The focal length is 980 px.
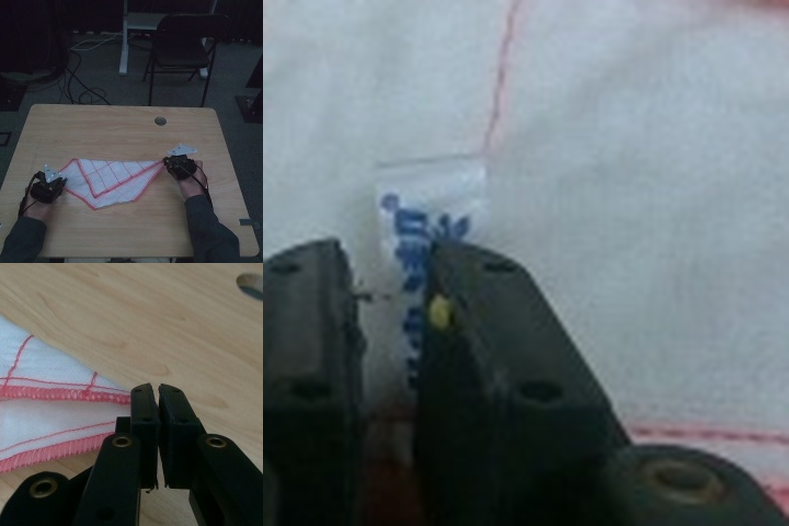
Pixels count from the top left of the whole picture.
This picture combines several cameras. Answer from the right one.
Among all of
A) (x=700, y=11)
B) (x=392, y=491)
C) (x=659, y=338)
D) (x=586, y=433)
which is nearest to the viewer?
(x=586, y=433)

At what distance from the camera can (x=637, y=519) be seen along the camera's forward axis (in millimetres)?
65

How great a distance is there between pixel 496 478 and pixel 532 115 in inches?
2.73

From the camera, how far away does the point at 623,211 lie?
126mm

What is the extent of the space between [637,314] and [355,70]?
0.050 m

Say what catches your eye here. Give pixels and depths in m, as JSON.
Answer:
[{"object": "small white label", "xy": [428, 215], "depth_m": 0.112}, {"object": "white cloth", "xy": [737, 161], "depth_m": 0.131}]

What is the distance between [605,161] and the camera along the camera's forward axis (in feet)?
0.425

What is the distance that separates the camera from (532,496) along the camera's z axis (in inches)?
2.85

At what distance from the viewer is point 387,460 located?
0.099 m

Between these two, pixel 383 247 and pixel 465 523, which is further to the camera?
pixel 383 247

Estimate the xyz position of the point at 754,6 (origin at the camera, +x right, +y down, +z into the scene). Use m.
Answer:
(0.029, -0.034, 0.144)

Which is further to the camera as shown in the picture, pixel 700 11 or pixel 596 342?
pixel 700 11

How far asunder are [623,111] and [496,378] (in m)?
0.067

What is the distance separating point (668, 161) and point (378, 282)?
43 millimetres

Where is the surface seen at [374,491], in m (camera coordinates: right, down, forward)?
(-0.015, 0.023, 0.098)

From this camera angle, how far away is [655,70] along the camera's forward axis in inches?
5.40

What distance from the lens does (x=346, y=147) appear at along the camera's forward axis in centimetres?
12.7

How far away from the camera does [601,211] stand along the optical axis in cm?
12.6
